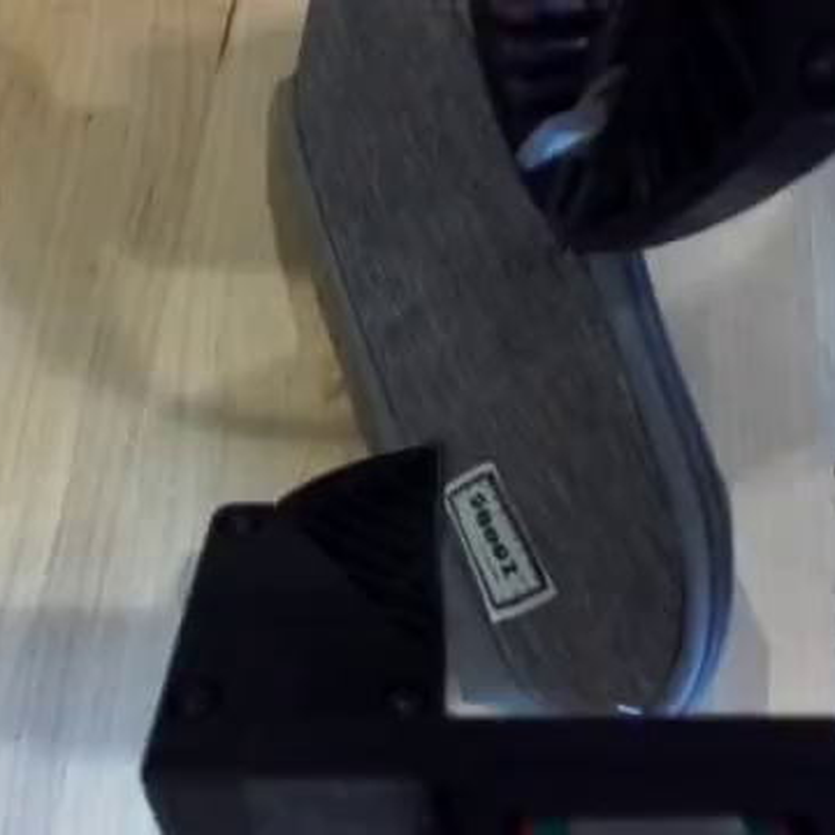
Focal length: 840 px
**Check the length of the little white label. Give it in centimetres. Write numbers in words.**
Four centimetres.

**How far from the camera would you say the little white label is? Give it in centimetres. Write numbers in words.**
Twenty centimetres.

